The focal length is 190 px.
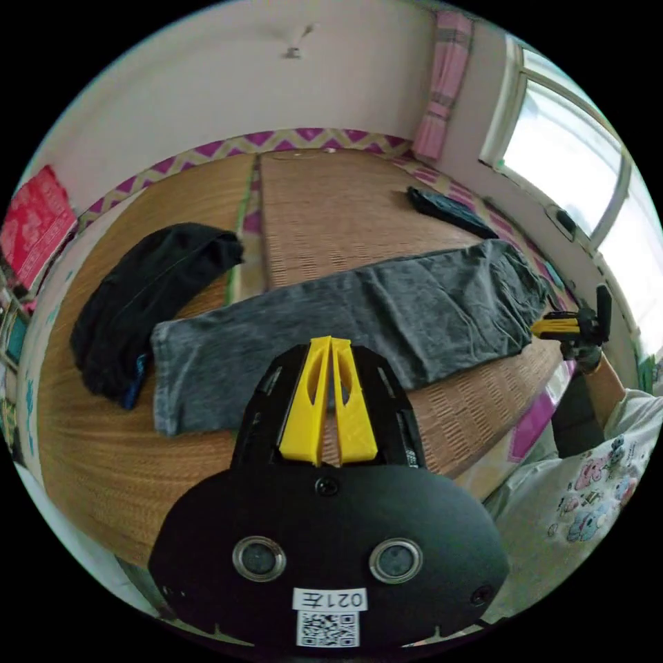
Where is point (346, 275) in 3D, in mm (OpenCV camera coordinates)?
(21, -127, 397)

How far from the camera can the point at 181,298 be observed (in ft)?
0.938

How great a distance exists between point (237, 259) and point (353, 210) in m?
0.422

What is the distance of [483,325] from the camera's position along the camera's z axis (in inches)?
14.59

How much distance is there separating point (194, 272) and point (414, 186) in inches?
44.43

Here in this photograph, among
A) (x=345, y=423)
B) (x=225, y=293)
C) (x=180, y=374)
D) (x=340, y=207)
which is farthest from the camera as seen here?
(x=340, y=207)

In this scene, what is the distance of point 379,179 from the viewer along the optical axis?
81.1cm

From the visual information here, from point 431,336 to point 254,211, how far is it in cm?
64.7

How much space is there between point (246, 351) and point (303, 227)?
1.262 feet

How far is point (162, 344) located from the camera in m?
0.258

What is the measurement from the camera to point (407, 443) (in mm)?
63

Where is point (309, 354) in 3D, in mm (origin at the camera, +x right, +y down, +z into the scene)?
(-15, 10, 106)

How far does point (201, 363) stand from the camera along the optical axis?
10.50 inches

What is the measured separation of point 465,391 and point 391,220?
0.551m

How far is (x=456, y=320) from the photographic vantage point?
0.372 m

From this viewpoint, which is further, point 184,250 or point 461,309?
point 461,309

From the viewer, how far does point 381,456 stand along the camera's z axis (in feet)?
0.197

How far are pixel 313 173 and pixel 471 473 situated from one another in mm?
1247

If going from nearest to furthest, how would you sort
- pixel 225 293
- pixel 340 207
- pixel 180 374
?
pixel 180 374, pixel 225 293, pixel 340 207

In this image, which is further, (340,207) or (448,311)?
(340,207)

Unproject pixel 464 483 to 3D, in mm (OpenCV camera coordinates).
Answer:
(213, 245, 224)

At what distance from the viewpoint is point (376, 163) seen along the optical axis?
41.18 inches

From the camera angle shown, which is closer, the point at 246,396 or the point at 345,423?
the point at 345,423
